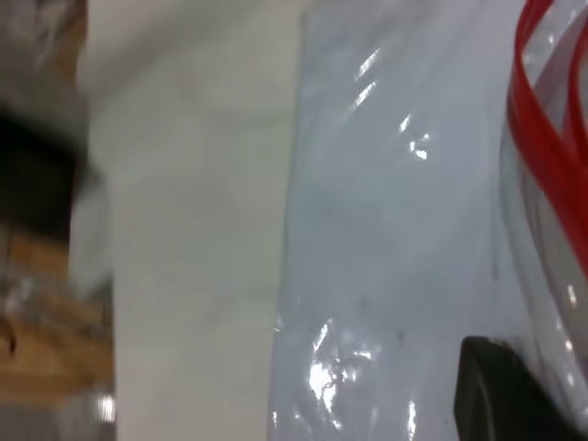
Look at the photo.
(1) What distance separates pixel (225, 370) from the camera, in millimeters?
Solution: 285 mm.
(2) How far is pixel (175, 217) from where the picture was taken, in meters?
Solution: 0.358 m.
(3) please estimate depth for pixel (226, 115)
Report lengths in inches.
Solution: 14.4 in.
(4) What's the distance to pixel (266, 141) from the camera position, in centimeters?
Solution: 33.0 cm.
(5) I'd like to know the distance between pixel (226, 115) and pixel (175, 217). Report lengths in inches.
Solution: 2.9 in.
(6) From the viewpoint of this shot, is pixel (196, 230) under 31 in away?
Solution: Yes.
